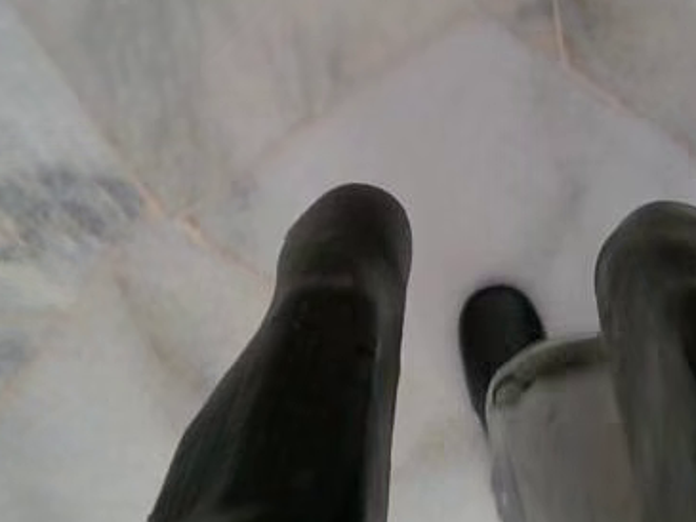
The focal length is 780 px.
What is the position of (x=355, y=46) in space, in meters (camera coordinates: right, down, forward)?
(0.006, -0.177, 0.634)

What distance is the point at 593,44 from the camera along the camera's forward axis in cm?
60.5

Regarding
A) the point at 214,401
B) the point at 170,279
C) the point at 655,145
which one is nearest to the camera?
the point at 214,401

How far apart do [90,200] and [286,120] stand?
0.175 m

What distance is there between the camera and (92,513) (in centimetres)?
68.1

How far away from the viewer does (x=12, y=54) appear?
2.226 feet

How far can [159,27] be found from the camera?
0.658m

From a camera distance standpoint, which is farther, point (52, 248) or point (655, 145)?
point (52, 248)

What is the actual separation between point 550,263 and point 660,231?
0.542m

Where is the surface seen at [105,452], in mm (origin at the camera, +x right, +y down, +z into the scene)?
(-195, 155, 677)

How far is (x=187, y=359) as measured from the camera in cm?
66.2

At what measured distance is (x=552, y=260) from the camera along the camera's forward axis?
0.616 m

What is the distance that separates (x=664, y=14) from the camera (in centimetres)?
59.6

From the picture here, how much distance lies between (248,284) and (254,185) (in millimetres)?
81

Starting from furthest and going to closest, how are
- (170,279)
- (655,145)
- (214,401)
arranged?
(170,279)
(655,145)
(214,401)

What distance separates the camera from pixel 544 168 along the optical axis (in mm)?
614

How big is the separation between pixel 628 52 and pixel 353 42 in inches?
8.87

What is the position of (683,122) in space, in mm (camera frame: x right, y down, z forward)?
(271, -112, 597)

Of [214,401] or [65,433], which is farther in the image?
[65,433]

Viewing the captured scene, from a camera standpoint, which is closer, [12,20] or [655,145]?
[655,145]

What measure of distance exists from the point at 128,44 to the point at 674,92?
1.482 ft

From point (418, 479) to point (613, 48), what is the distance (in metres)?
0.384

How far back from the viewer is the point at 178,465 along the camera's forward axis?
0.070 meters
